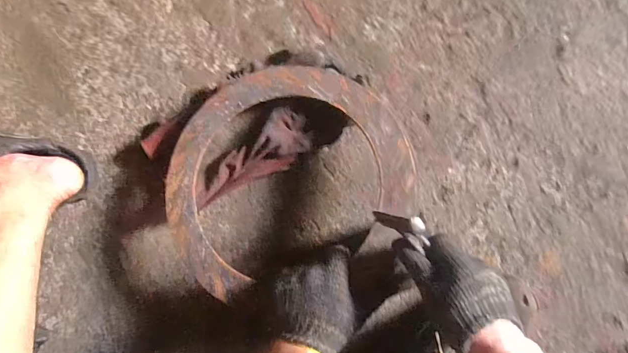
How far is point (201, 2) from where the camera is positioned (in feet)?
2.048

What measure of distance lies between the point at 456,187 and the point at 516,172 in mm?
88

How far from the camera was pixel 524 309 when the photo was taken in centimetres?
54.0

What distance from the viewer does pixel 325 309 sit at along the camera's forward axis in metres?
0.437

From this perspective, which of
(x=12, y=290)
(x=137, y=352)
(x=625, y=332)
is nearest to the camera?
(x=12, y=290)

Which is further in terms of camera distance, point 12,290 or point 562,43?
point 562,43

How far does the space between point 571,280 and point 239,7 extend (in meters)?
0.652

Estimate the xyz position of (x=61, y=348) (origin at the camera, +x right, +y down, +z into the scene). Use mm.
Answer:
(-433, 296, 625)

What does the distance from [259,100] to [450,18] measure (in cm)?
31.4

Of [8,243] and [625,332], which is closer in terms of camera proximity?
[8,243]

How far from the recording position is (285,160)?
22.50 inches

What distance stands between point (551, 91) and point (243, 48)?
0.468 meters

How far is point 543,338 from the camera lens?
1.782 ft

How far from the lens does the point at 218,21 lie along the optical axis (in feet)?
2.035

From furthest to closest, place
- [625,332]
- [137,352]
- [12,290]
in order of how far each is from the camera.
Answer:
[137,352]
[625,332]
[12,290]

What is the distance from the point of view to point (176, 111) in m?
0.622

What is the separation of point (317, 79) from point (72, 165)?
1.347 feet

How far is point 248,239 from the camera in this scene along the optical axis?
0.604m

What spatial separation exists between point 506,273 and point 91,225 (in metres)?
0.669

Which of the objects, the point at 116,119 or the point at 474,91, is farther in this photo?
the point at 116,119

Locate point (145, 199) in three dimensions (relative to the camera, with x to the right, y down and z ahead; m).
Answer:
(-0.284, 0.040, 0.626)

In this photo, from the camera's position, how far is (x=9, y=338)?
0.412m

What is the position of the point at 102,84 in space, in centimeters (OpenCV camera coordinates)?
(-36.6, -15.9, 64.3)
